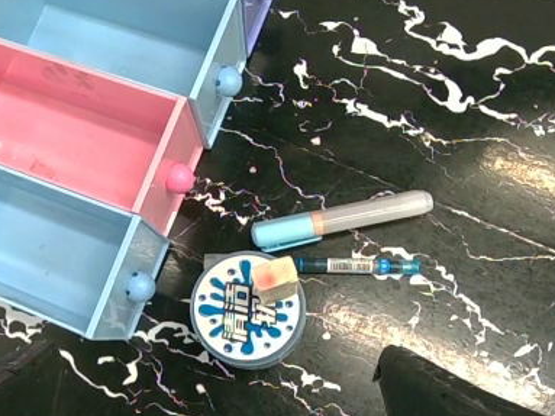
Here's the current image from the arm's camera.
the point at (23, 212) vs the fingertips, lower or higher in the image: higher
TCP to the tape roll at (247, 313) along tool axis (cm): 10.8
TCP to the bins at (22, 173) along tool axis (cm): 18.5
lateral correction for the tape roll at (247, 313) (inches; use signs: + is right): +0.5
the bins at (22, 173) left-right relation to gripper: left
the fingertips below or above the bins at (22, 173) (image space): below
